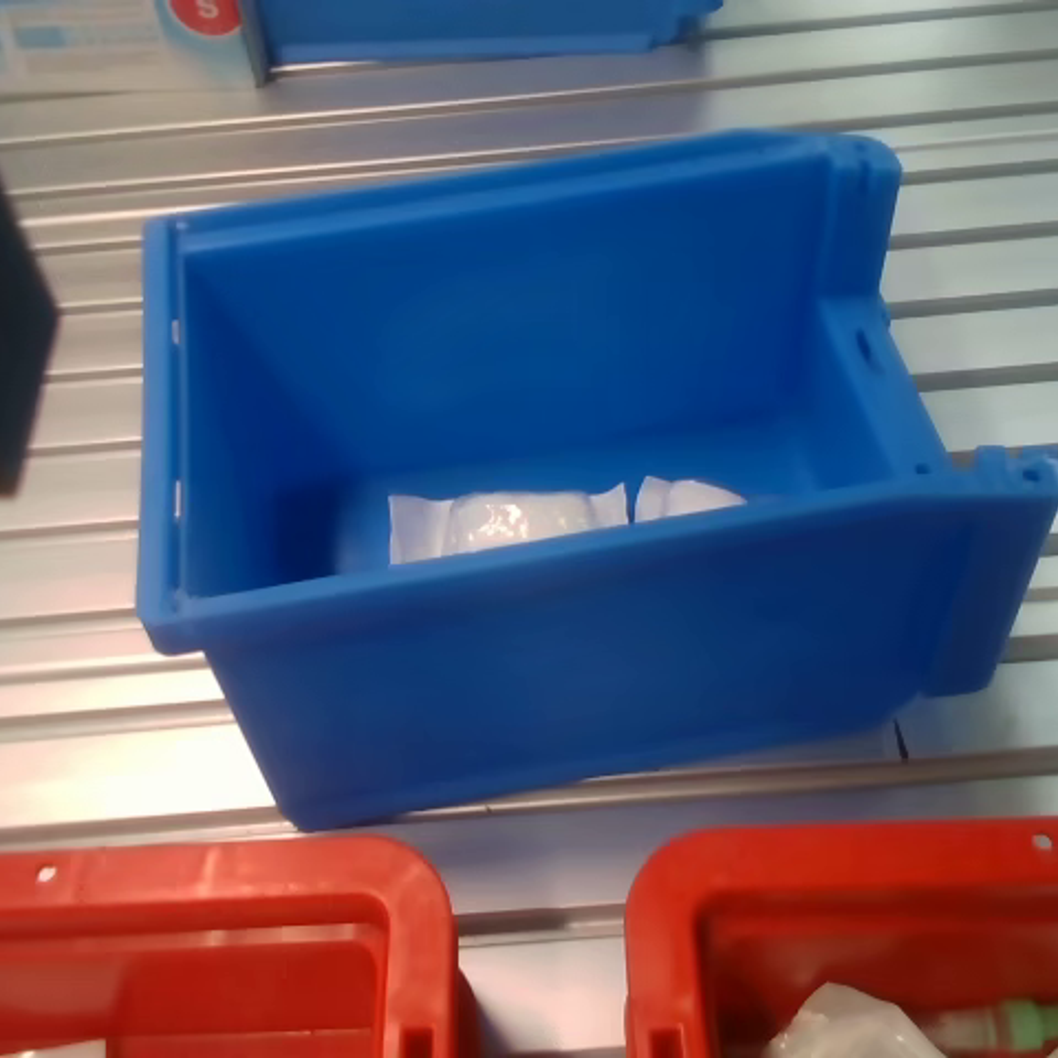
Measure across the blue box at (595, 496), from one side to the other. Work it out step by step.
Real size ≈ 18.8 cm
Edge pixels: (546, 163), (635, 767)
Size in the image = √((635 - 546)² + (767 - 163)²) = 611 px
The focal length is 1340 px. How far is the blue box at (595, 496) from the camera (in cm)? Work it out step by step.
Depth = focal length × real size / size in the image = 1340 × 18.8 / 611 = 41.2 cm
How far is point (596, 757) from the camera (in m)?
0.409
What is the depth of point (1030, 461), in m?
0.338
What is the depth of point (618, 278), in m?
0.442
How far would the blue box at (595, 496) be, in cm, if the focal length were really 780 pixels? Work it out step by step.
Depth = focal length × real size / size in the image = 780 × 18.8 / 611 = 24.0 cm
